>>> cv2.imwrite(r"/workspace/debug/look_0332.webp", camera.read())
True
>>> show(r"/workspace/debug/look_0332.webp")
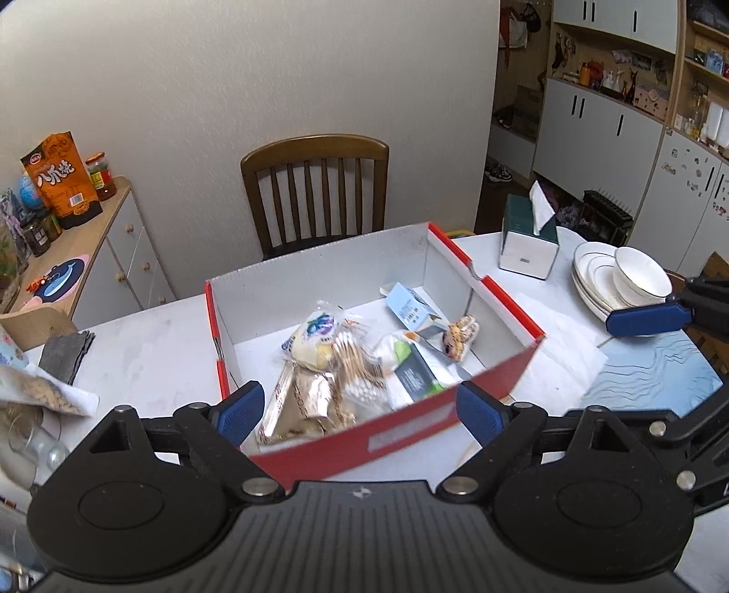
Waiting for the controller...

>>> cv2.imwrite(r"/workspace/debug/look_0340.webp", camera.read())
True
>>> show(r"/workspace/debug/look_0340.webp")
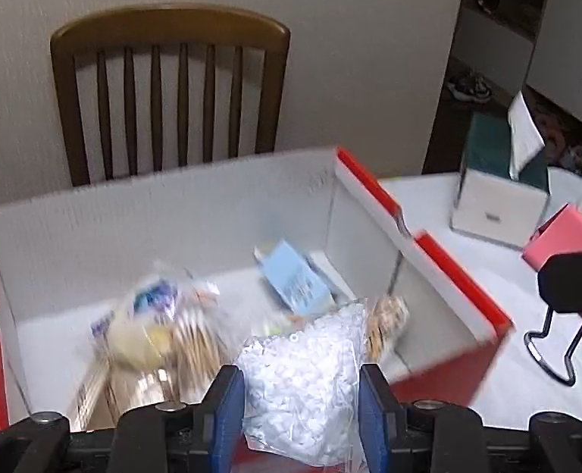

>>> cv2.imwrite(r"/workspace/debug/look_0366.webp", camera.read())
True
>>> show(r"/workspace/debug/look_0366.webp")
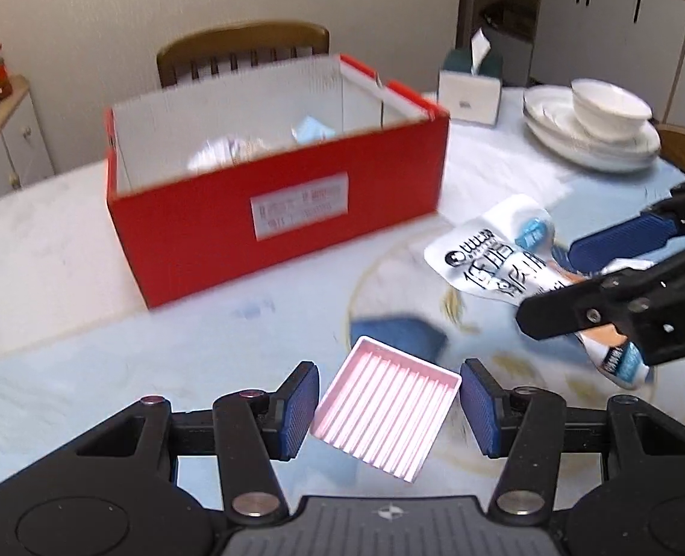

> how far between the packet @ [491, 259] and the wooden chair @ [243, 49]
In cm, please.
108.2 centimeters
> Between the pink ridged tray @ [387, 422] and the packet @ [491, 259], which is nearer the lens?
the pink ridged tray
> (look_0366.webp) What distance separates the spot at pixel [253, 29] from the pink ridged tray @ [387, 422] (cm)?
113.2 centimeters
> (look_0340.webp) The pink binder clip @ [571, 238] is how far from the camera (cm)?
16.7 centimeters
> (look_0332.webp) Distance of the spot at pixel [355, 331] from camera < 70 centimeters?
yes
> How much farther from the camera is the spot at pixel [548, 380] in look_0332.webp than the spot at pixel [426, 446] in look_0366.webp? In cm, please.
22.0 centimeters
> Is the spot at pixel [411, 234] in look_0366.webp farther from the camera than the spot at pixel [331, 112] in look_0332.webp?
no
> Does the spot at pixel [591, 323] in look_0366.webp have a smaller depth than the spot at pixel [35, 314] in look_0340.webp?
yes
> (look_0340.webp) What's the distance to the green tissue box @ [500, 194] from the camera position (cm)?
51.7 centimeters
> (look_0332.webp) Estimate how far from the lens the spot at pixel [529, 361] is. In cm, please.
29.5 centimeters
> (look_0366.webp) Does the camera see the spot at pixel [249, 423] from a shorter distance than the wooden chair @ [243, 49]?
yes
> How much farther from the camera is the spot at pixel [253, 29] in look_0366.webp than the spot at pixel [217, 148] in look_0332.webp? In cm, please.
13.3 centimeters
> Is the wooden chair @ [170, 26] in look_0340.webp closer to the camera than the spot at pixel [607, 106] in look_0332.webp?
yes
